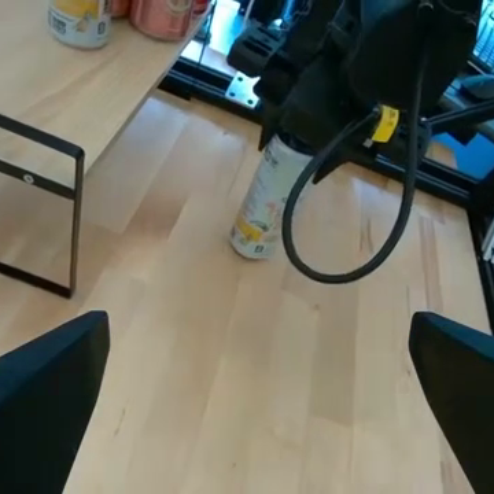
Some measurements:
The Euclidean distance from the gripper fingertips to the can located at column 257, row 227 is 374 millimetres.
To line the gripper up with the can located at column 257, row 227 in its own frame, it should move 32 millimetres right and 83 millimetres down.
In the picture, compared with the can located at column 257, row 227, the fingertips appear lower.
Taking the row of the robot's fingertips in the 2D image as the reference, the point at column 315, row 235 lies above it.
